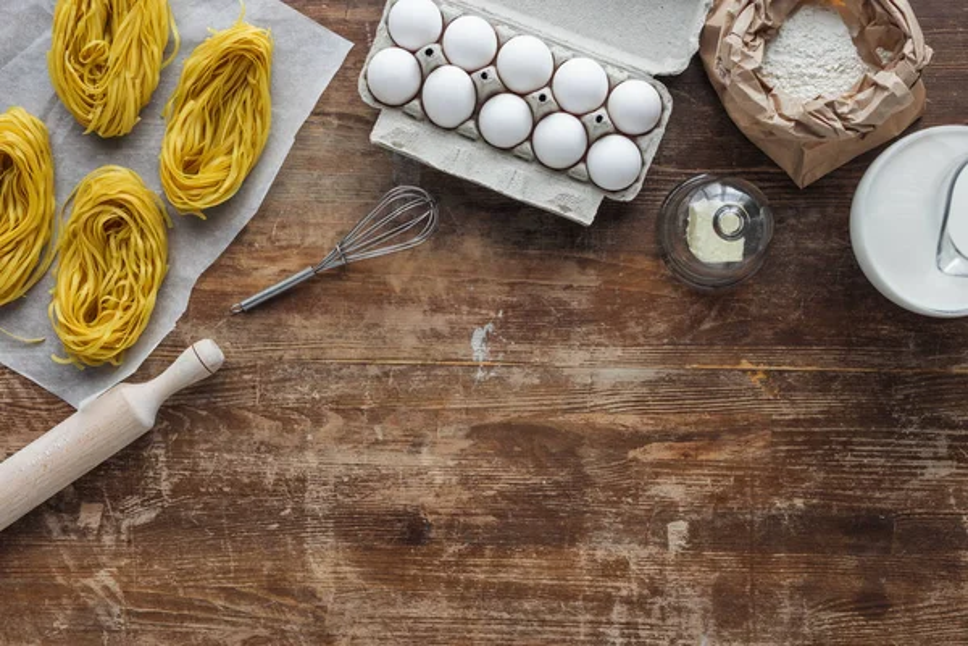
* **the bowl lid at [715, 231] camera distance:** 44.2 in
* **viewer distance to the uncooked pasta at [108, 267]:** 44.9 in
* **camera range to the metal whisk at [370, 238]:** 45.9 in
